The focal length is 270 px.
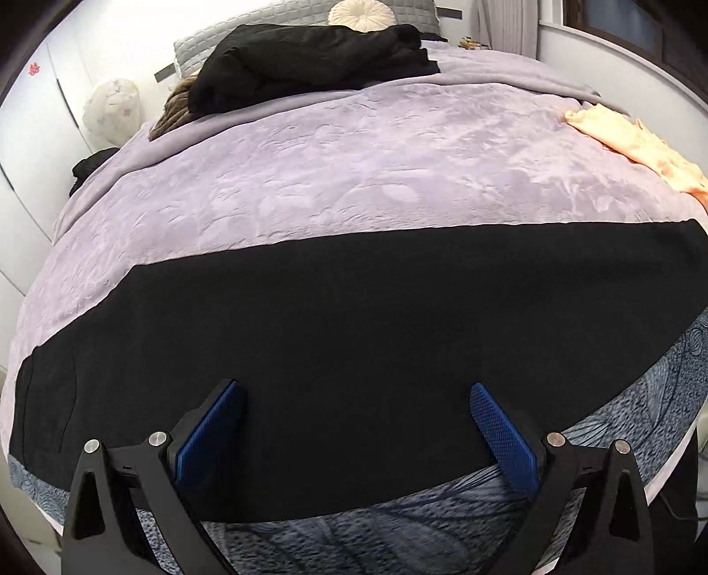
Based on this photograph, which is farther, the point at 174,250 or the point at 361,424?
the point at 174,250

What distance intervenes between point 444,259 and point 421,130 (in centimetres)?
22.2

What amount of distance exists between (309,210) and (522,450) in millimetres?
173

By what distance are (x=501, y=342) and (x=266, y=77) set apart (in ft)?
1.58

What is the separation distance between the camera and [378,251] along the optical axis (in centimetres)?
13.3

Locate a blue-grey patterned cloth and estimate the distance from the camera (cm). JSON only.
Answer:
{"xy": [398, 526], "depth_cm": 7.3}

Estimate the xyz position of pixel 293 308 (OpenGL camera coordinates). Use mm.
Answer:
(-29, -3, -124)

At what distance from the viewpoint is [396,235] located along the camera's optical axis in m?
0.14

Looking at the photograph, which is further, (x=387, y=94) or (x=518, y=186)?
(x=387, y=94)

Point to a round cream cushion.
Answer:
[361,16]

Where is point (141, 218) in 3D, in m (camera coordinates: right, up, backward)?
(-0.215, 0.084, -0.202)

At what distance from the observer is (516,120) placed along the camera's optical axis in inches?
10.14

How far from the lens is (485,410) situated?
0.09 m

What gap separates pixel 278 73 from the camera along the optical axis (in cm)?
30.6

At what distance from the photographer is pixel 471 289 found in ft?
0.39

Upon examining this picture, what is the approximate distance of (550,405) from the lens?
8.8cm

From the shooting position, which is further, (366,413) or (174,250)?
(174,250)

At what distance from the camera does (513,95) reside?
304 mm

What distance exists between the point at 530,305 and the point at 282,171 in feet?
0.74
